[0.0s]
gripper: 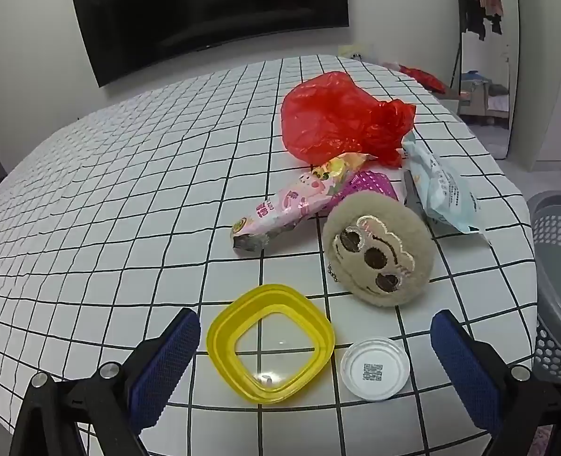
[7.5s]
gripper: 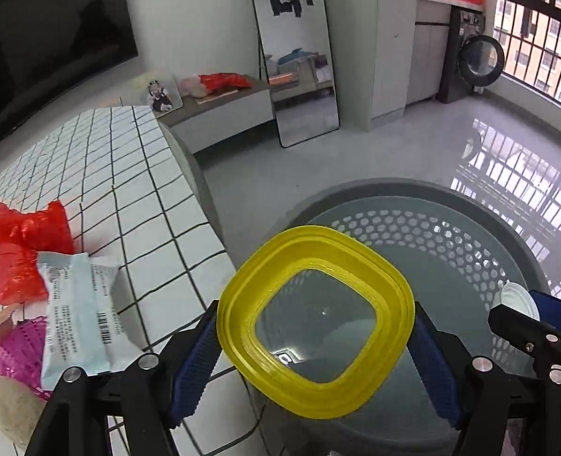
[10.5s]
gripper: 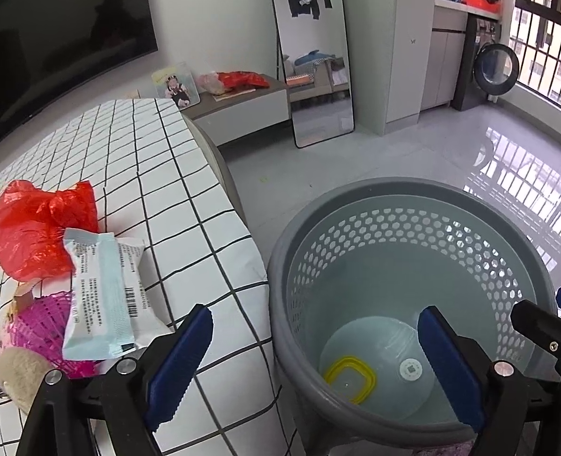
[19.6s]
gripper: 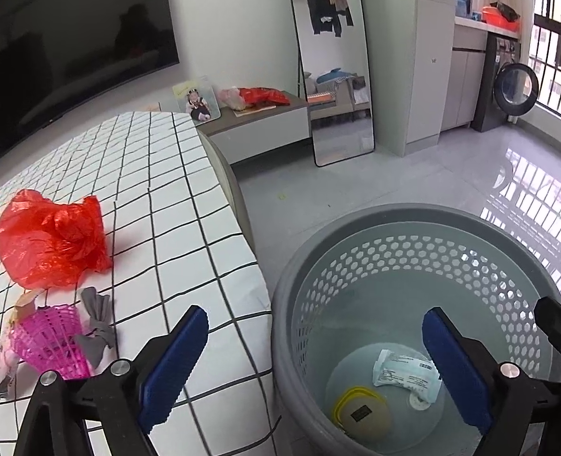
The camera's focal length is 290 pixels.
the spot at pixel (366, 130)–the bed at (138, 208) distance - 157.6 centimeters
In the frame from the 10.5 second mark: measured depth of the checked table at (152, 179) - 29.1 centimeters
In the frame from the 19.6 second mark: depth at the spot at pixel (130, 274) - 22.0 centimeters
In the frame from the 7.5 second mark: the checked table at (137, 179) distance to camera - 28.6 centimeters
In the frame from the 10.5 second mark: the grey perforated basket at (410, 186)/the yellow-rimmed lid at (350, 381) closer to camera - the grey perforated basket
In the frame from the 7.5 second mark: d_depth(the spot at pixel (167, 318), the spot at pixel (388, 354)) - 7.8 centimeters
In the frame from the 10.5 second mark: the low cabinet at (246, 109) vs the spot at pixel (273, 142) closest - the low cabinet at (246, 109)
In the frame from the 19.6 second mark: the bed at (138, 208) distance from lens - 28.7 centimeters
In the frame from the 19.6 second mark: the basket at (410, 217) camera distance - 27.7 centimeters
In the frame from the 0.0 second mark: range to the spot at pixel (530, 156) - 119.4 centimeters
